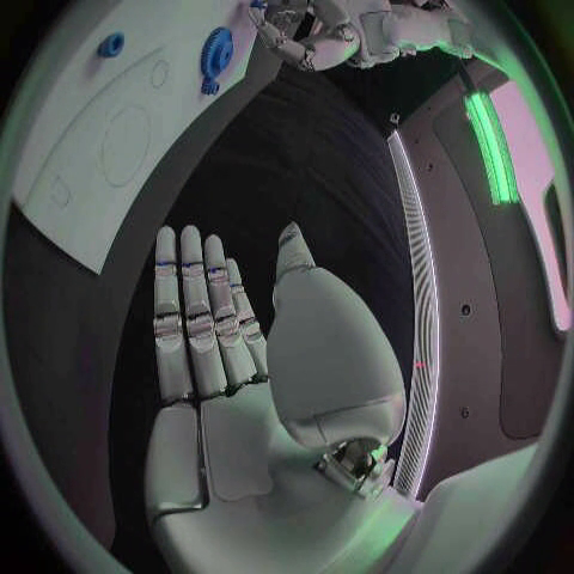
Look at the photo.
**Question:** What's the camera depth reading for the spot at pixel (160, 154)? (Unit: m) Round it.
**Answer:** 0.14m

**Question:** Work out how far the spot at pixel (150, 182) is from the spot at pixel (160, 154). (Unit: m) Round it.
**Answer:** 0.03m

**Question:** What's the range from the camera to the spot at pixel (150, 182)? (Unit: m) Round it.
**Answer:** 0.14m

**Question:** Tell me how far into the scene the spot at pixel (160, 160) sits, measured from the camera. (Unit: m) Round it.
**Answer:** 0.14m

